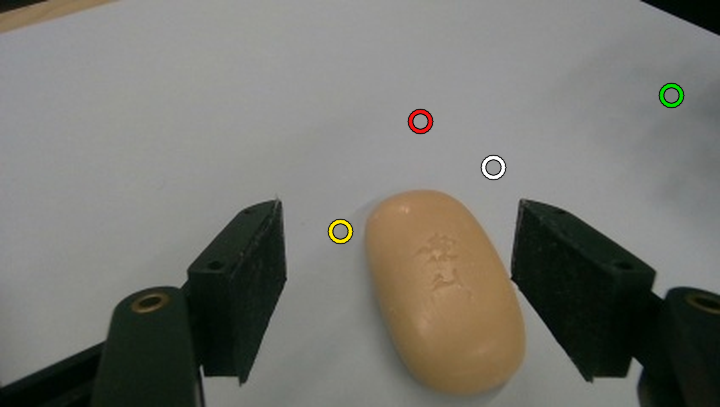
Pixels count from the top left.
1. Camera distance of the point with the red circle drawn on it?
I'd say 9.2 inches.
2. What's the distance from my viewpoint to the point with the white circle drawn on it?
8.5 inches.
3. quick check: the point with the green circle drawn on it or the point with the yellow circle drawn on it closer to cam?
The point with the yellow circle drawn on it is the nearer one.
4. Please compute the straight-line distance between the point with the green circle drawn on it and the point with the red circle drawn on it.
About 7.2 inches, straight-line.
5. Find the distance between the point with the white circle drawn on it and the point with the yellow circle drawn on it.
3.9 inches
